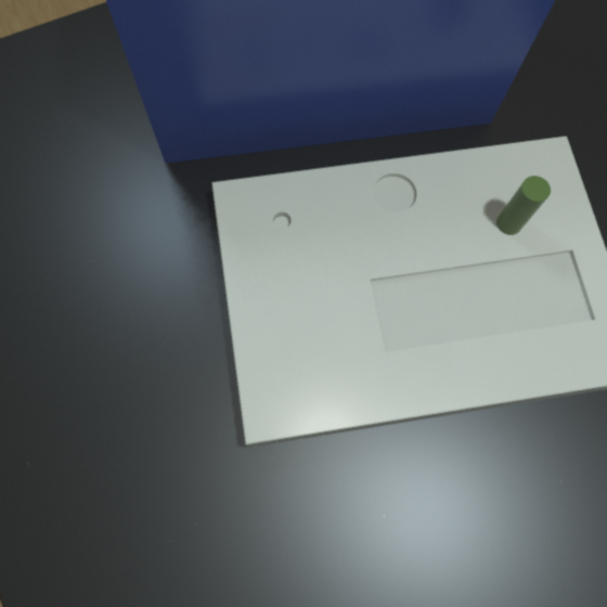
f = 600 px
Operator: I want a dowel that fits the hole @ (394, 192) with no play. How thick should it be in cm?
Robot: ~2.5 cm
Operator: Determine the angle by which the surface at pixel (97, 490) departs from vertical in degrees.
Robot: ~90 deg
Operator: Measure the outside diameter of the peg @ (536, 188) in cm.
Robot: ~1.4 cm
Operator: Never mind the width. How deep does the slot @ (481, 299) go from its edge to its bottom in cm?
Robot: ~0.3 cm
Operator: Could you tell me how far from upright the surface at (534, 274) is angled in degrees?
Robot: ~90 deg
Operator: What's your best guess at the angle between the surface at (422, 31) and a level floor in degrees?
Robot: ~90 deg
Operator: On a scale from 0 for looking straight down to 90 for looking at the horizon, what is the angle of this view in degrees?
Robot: ~19 deg
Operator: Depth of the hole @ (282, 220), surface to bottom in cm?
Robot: ~0.5 cm
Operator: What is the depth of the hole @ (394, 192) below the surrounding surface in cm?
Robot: ~0.4 cm
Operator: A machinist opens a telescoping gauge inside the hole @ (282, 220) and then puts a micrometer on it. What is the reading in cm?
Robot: ~1.0 cm
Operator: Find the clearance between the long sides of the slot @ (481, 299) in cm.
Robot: ~4.0 cm
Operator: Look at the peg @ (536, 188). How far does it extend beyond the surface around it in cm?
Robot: ~3.9 cm
